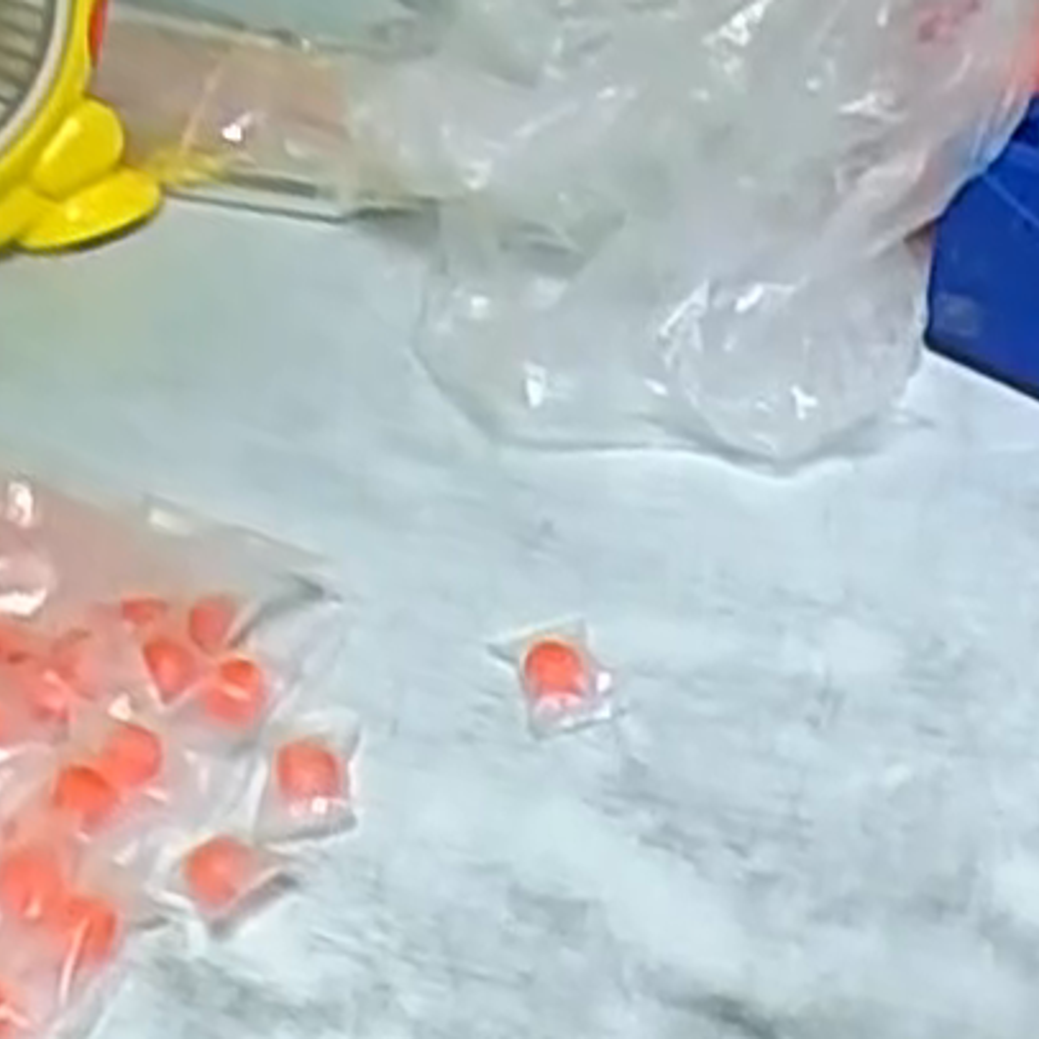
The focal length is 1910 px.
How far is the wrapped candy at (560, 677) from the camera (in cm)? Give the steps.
Endpoints: (533, 626), (581, 727)
Physical span ≈ 3.8 cm
Span in the image = √((581 − 533)² + (727 − 626)²) = 112 px
Depth = focal length × physical span / span in the image = 1910 × 3.8 / 112 = 64.8 cm
